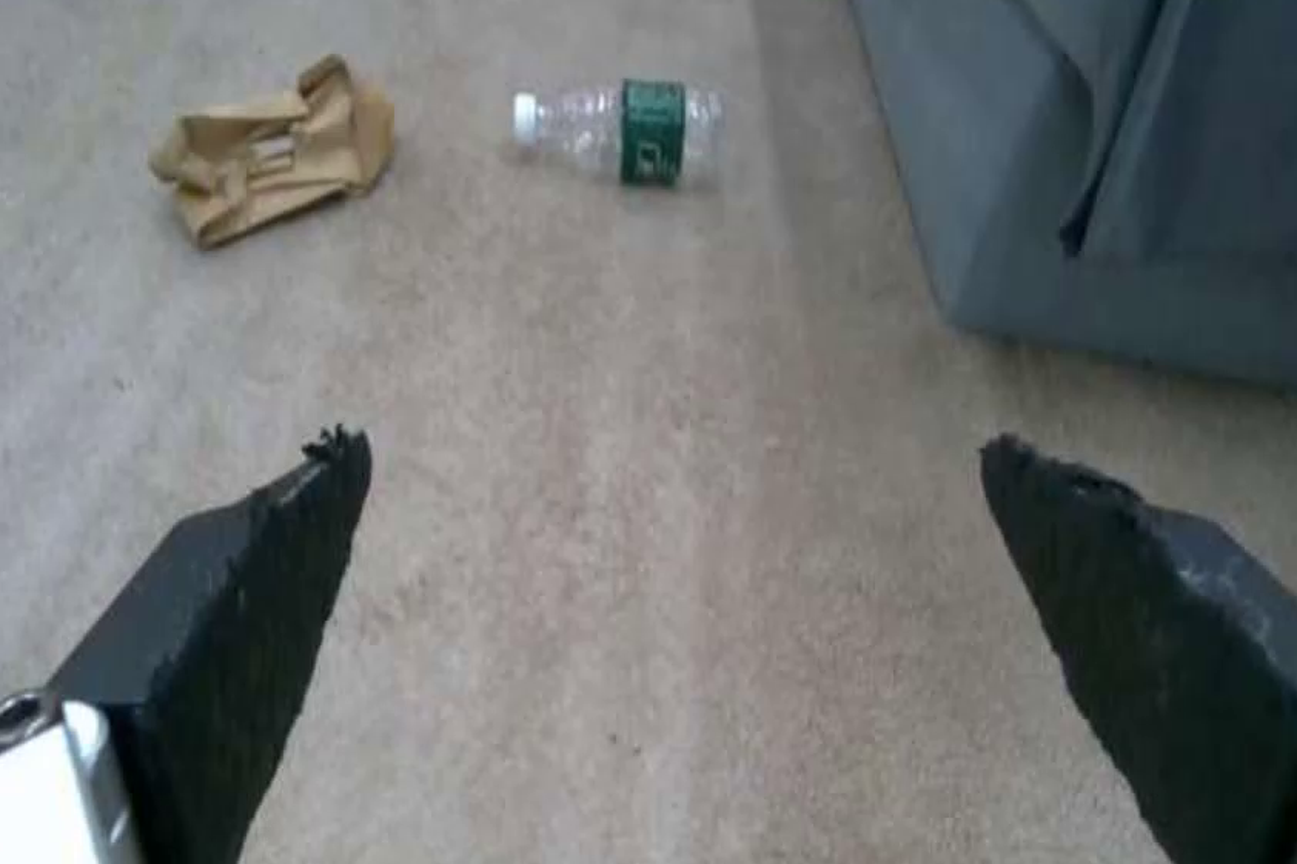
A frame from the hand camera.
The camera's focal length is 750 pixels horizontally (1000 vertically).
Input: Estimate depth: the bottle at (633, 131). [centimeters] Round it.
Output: It's roughly 62 centimeters from the lens.
